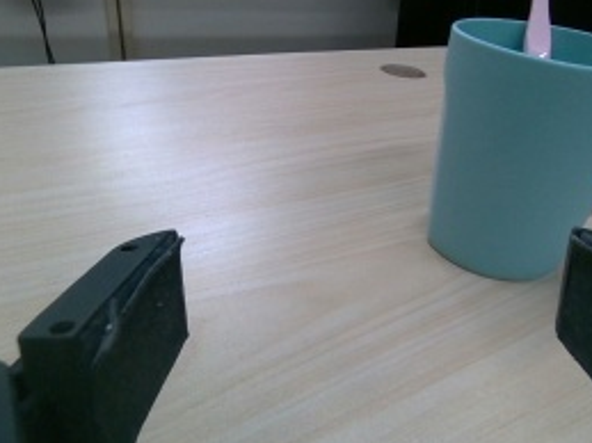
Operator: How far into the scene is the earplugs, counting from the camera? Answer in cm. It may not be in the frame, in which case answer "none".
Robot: none
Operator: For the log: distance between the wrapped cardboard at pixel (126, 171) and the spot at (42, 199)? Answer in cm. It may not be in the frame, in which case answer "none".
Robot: none
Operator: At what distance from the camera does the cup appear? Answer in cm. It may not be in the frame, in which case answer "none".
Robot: Around 18.4 cm.
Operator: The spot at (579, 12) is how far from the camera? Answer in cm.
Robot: Around 119.8 cm.
